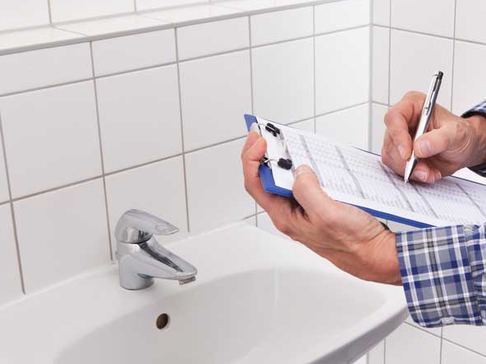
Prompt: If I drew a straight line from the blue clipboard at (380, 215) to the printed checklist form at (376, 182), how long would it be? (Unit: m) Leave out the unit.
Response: 0.10

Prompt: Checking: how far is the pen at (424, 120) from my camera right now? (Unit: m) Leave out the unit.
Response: 1.37

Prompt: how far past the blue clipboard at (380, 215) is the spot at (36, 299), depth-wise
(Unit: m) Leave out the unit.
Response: 0.40

